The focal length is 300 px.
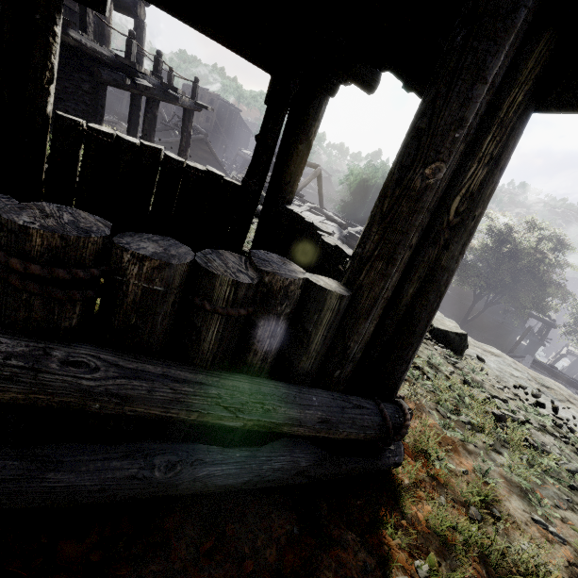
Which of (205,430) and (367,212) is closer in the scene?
(205,430)

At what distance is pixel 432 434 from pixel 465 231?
1745mm

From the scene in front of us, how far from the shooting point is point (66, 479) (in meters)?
1.13

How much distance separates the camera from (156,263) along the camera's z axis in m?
1.04

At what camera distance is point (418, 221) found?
4.92 ft

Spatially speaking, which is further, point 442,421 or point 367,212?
point 367,212

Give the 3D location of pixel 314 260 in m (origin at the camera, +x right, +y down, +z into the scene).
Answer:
(0.26, -0.28, 3.02)

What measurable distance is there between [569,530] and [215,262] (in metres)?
3.31

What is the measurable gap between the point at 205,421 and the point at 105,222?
34.3 inches

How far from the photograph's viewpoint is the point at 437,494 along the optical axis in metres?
2.12

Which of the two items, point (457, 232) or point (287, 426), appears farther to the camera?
point (457, 232)

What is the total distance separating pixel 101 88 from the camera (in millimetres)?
10350

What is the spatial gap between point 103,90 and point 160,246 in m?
12.9

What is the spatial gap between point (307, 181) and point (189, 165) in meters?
19.9

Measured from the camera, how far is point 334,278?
2.74 m

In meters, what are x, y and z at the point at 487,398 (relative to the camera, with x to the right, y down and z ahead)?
(2.52, 1.38, 3.80)

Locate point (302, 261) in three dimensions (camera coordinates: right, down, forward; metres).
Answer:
(0.16, -0.32, 3.56)

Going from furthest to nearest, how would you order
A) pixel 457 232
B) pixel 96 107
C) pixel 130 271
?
pixel 96 107 > pixel 457 232 > pixel 130 271

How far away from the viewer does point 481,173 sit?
1.56 metres

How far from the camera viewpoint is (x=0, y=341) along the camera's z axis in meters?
0.93

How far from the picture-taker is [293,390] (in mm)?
1462

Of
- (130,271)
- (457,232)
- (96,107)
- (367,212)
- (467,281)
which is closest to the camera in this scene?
(130,271)

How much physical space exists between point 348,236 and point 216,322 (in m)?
18.8
